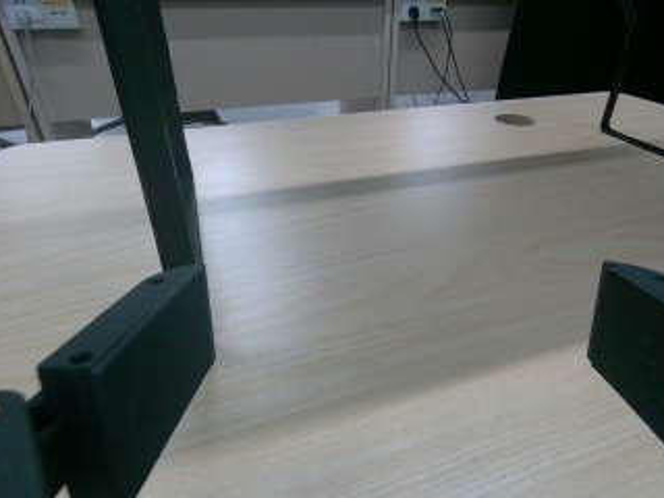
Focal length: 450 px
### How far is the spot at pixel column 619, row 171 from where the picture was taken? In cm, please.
approximately 35.8 cm

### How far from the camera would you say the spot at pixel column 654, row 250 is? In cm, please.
approximately 25.5 cm

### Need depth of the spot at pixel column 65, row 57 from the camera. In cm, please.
approximately 139.3 cm

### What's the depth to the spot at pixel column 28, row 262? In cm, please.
approximately 27.3 cm

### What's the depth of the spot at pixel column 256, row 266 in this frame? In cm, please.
approximately 25.5 cm

